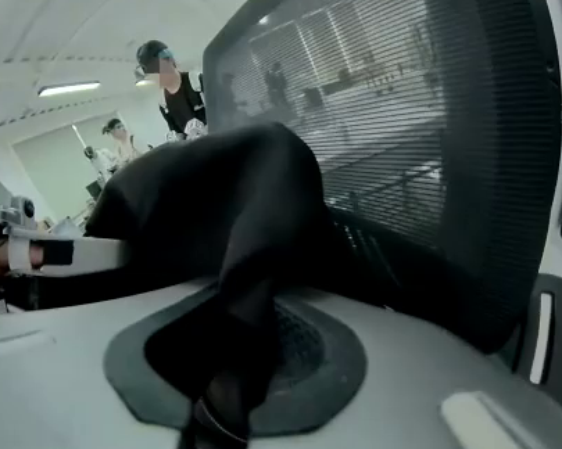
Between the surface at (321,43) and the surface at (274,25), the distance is 4 inches.
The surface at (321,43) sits 7 inches from the camera.
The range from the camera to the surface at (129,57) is 99 inches.
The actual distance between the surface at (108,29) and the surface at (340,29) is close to 141 inches.
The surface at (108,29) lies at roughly 57 inches from the camera.
